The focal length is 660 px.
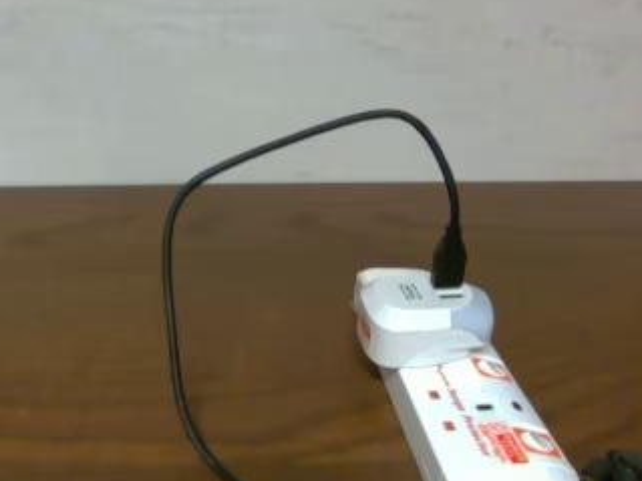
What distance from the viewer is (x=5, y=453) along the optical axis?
30.2 centimetres

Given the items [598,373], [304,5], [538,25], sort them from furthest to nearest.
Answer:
[538,25] → [304,5] → [598,373]

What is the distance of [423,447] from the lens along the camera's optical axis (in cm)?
31.4

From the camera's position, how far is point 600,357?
0.411 meters

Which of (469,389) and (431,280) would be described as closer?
(469,389)

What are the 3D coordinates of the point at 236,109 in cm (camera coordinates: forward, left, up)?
(59.2, 7.8, 11.7)

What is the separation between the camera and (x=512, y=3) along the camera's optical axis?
594 mm

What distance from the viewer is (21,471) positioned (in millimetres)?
293

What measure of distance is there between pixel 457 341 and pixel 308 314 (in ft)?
0.358

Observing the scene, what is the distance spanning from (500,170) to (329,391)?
381 millimetres

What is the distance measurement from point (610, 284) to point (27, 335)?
402 millimetres

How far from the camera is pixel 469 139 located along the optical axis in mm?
647

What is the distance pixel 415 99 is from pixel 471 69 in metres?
0.055

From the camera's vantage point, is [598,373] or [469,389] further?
[598,373]

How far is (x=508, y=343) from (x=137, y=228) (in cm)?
29.4

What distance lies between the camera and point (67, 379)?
35.4 centimetres

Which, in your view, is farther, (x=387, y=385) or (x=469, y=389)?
(x=387, y=385)

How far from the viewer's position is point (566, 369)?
1.300 ft

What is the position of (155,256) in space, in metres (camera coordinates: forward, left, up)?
(0.484, 0.125, -0.012)

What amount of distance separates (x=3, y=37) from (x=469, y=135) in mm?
427

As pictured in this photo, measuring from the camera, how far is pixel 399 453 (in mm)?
325

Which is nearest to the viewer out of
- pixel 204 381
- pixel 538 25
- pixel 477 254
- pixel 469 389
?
pixel 469 389

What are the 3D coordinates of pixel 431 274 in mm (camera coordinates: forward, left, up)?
(392, -63, -21)
